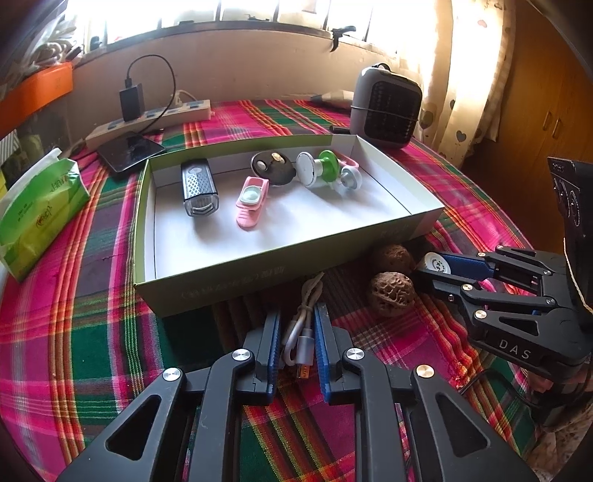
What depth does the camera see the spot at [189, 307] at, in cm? 11.9 cm
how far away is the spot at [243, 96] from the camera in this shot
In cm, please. 46.6 cm
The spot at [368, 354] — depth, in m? 0.078 m
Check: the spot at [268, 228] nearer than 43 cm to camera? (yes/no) Yes
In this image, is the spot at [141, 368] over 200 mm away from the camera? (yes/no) No
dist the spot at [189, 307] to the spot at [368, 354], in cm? 9.8 cm
